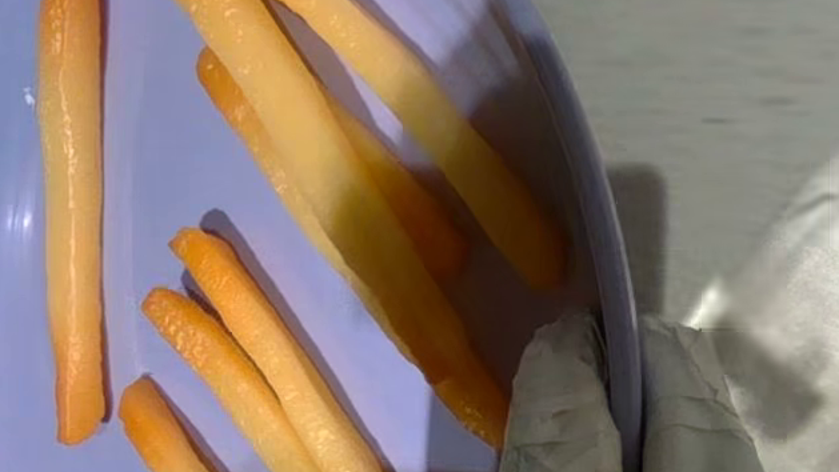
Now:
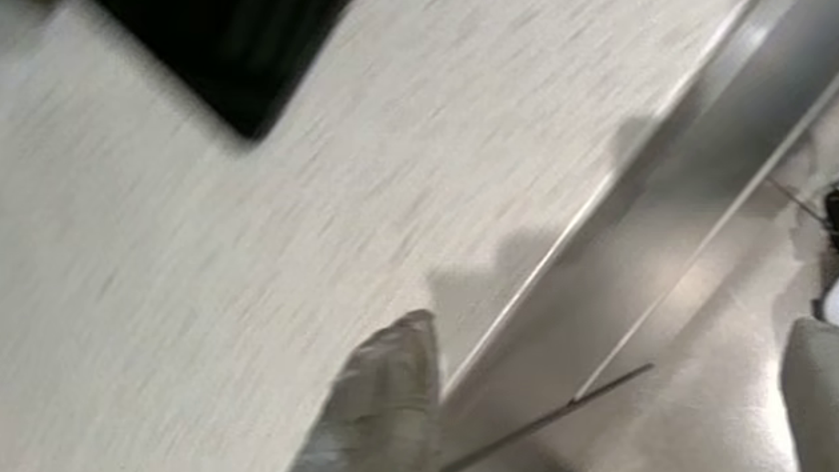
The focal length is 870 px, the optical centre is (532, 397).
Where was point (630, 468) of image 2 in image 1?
[796, 315]
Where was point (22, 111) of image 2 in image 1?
out of view
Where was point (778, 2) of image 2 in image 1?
out of view
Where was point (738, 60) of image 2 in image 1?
out of view
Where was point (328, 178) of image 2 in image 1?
out of view
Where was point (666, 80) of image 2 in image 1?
out of view
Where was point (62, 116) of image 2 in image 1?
out of view
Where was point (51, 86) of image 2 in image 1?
out of view
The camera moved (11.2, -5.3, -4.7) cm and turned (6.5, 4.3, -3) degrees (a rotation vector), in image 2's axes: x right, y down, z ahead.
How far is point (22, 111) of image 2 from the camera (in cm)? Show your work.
In image 1: out of view, so can't triangulate
Estimated depth ≈ 33.0 cm
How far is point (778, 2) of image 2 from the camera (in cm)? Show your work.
In image 1: out of view, so can't triangulate
Estimated depth ≈ 23.4 cm
